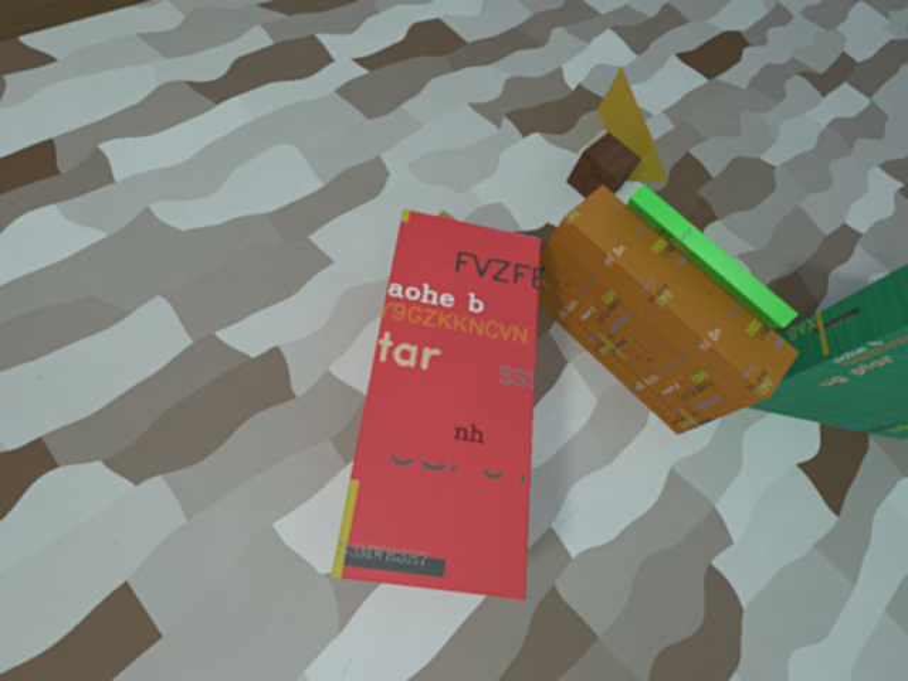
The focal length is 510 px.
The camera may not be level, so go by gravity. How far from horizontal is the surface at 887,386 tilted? around 90°
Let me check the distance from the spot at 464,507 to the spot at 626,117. around 33 cm
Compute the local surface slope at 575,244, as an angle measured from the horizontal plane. around 90°
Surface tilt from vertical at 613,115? around 0°
